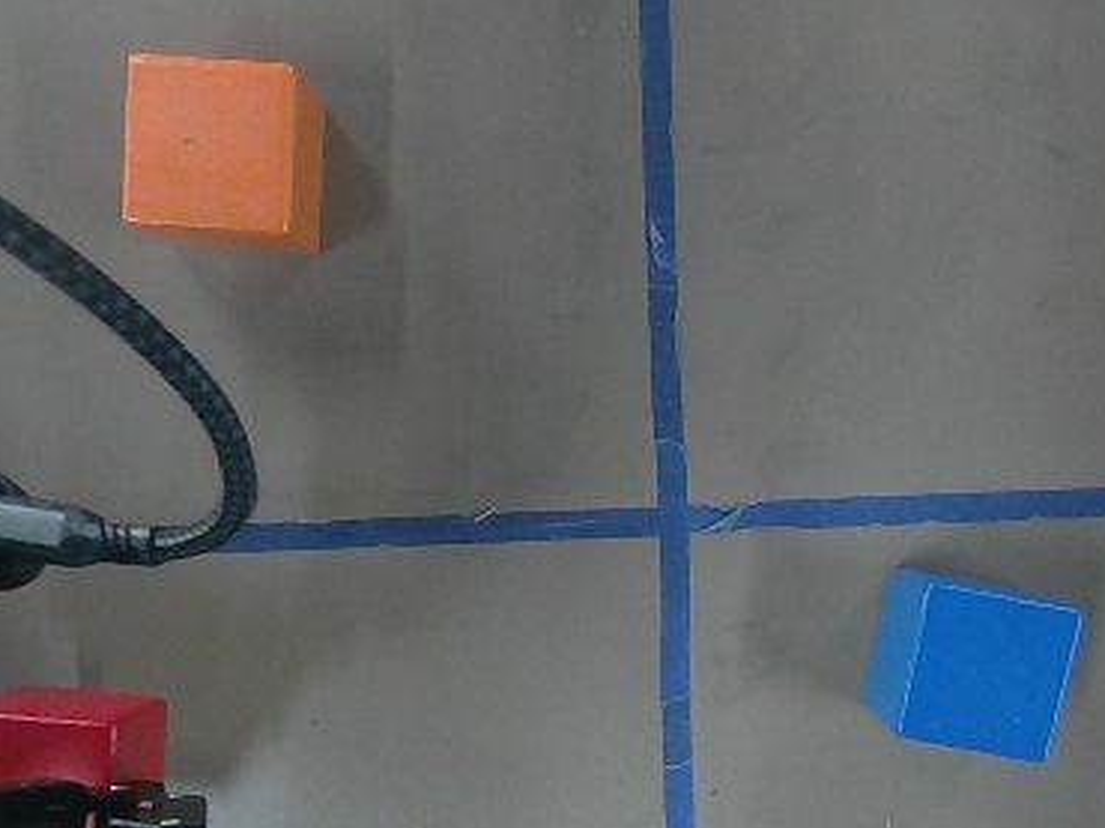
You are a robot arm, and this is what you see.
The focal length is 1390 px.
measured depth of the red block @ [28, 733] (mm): 391
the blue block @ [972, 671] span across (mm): 61
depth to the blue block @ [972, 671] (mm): 422
